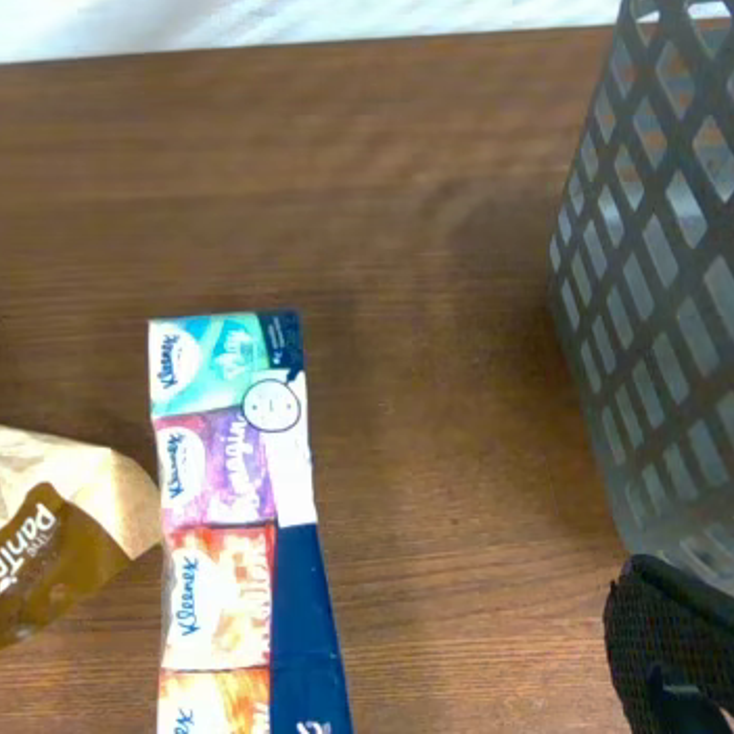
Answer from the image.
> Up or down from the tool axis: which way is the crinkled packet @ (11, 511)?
Down.
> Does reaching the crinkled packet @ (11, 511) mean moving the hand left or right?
Left.
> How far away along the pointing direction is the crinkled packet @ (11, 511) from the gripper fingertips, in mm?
About 170 mm.
